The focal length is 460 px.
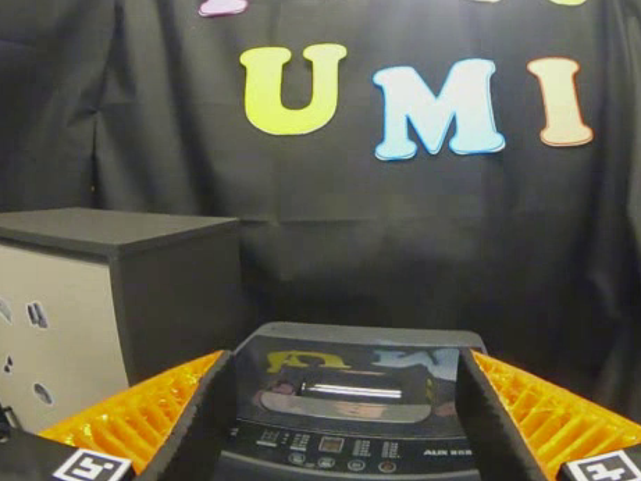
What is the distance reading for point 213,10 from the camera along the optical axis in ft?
2.823

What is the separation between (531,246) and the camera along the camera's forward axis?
2.538 ft

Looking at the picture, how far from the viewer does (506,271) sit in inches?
31.02

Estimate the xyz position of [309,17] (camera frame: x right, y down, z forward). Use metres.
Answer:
(-0.031, -0.512, 0.816)

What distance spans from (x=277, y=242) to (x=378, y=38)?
495 mm

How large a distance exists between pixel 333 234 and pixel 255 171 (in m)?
0.207

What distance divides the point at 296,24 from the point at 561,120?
0.568 meters

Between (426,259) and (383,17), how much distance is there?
1.782ft

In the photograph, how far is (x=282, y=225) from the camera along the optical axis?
868 millimetres

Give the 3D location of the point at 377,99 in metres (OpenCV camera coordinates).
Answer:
(0.104, -0.300, 0.804)

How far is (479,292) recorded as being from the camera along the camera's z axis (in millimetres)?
802

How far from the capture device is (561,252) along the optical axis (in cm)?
76.2

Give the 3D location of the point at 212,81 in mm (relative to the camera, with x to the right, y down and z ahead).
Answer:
(-230, -368, 867)

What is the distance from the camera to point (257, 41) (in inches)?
33.26

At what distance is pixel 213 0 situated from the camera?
85.8cm

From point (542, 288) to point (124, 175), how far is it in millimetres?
910

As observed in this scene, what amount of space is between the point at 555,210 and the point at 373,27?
53.6 centimetres

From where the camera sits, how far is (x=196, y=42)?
2.825 feet
